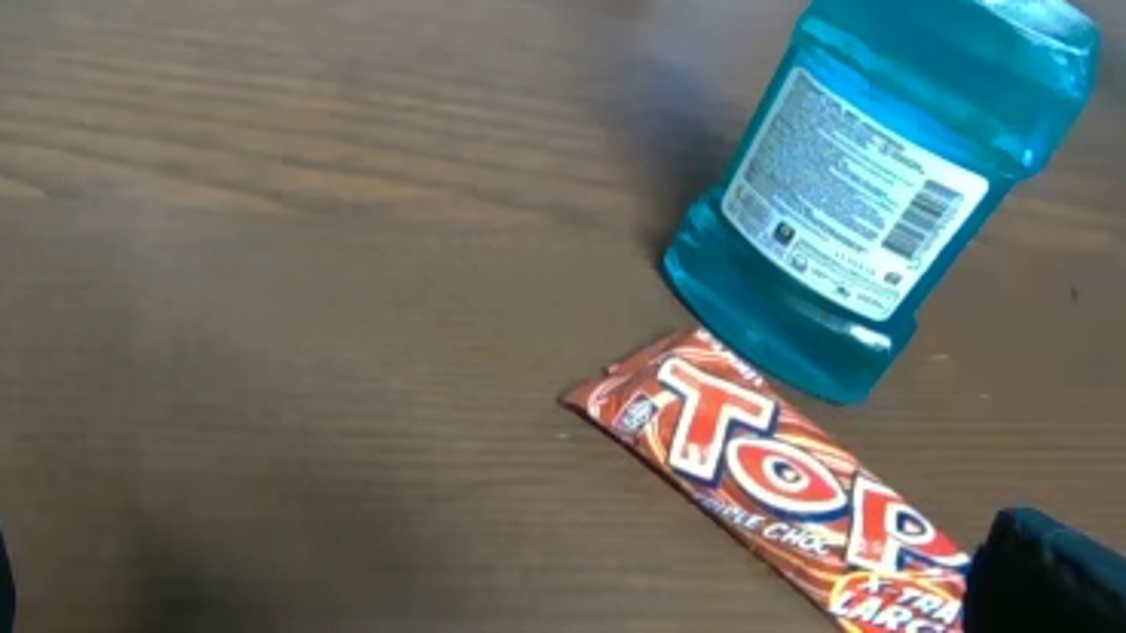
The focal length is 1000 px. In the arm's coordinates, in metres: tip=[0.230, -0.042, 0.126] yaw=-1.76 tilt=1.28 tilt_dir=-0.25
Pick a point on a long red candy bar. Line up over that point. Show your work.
Long red candy bar: pixel (683, 405)
Going straight down, the gripper lands: below the picture
Offset right in the picture ≈ 0.087 m
Offset up in the picture ≈ 0.124 m
Picture right, in the arm's axes = (cos(yaw), sin(yaw)) = (cos(-1.76), sin(-1.76)) = (-0.188, -0.982)
Picture up, in the arm's axes = (-sin(yaw), cos(yaw)) = (0.982, -0.188)
Move = offset right * picture right + offset up * picture up = 0.087 * (-0.188, -0.982) + 0.124 * (0.982, -0.188) = (0.105, -0.109) m
Goal = tip + move = (0.230, -0.042) + (0.105, -0.109) = (0.335, -0.151) m
Distance to move = sqrt(0.105^2 + (-0.109)^2) = 0.151 m
Lined up before the move (within 0.02 m)? 0.151 >= 0.02, so no
